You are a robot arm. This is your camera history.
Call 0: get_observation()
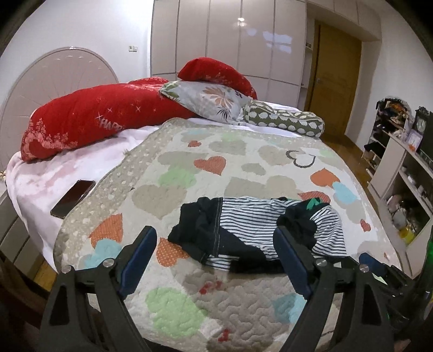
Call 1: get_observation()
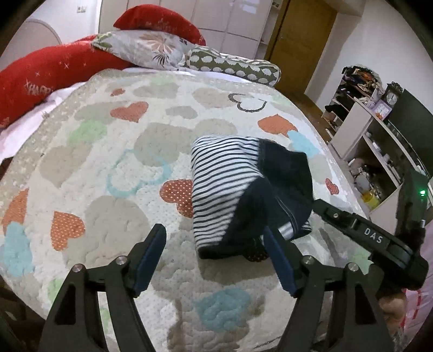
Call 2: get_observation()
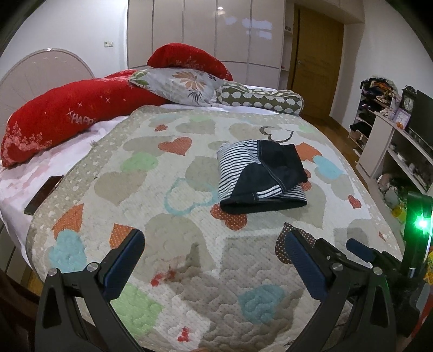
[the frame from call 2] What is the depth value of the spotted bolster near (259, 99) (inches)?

26.8

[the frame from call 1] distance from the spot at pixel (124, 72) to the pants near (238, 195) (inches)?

26.0

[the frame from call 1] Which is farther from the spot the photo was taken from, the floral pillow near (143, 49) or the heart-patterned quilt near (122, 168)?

floral pillow

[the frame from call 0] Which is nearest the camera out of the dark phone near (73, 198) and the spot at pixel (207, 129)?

dark phone near (73, 198)

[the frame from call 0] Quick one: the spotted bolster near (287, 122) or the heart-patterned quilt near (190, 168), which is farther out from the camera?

spotted bolster

